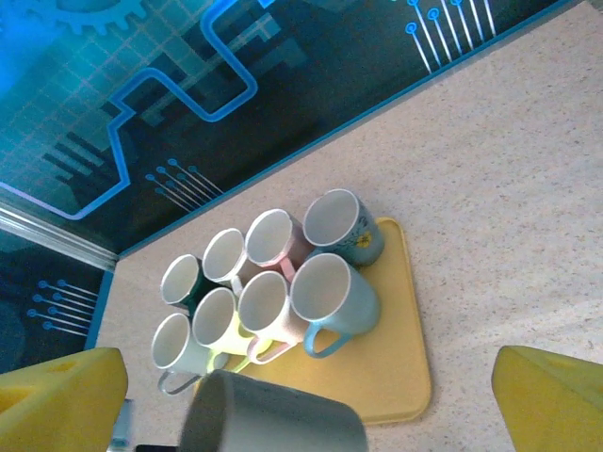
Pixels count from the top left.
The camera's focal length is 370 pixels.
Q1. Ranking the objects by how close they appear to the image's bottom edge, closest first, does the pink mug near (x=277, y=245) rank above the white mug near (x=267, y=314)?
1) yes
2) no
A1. 2

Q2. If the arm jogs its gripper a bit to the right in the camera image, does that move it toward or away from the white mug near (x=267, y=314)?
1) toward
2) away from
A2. 2

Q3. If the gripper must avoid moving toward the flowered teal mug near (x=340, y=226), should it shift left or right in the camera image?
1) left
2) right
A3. 1

